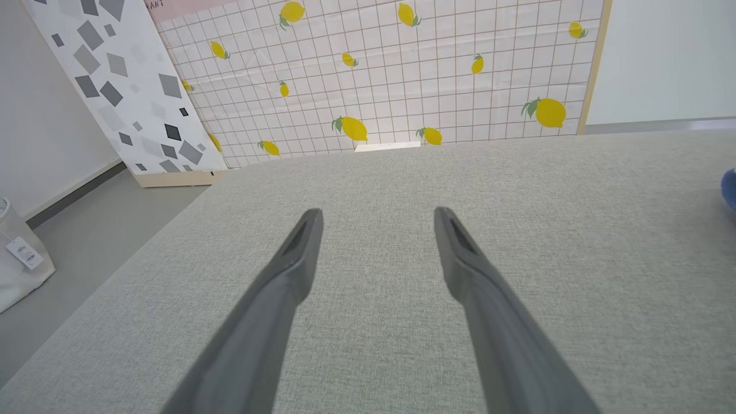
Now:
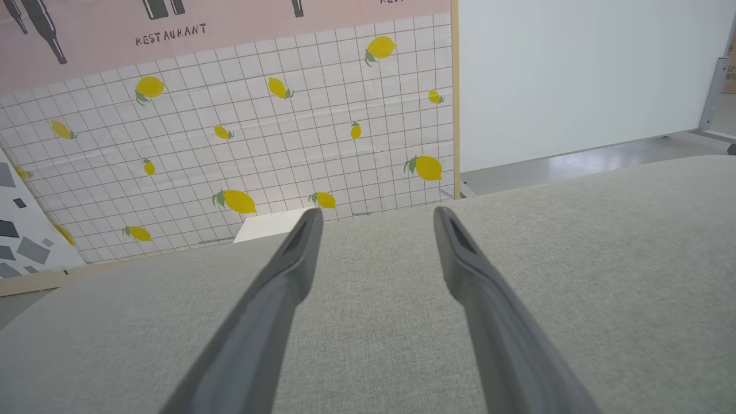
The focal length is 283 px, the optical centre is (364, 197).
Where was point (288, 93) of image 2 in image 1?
[416, 20]
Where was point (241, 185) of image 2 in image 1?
[357, 113]
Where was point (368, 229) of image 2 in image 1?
[506, 147]
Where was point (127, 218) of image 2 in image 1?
[263, 133]
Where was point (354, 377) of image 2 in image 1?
[513, 238]
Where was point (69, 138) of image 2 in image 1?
[223, 58]
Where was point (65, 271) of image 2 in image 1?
[212, 173]
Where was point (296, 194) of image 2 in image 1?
[405, 127]
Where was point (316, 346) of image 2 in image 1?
[475, 216]
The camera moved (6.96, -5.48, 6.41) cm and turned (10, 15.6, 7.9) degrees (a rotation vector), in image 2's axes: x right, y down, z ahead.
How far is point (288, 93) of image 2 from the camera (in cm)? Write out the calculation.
Match in image 1: (416, 20)
Lens distortion: small
Without the rotation = (416, 20) rotated by (-10, -15.6, -7.9) degrees = (318, 83)
Shift in x = 318 - 288 = 30 px
Pixels from centre = 318 - 364 = -46 px
Depth = (focal length · move right - pixels from centre · move ahead) / shift = (283 · 6.96 - (-46) · 6.41) / 30 = (1969.68 - (-294.86)) / 30 = 2264.54 / 30 = 75.5 cm
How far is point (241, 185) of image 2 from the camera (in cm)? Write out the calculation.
Match in image 1: (357, 113)
Lens distortion: small
Without the rotation = (357, 113) rotated by (-10, -15.6, -7.9) degrees = (271, 169)
Shift in x = 271 - 241 = 30 px
Pixels from centre = 271 - 364 = -93 px
Depth = (focal length · move right - pixels from centre · move ahead) / shift = (283 · 6.96 - (-93) · 6.41) / 30 = (1969.68 - (-596.13)) / 30 = 2565.81 / 30 = 85.5 cm
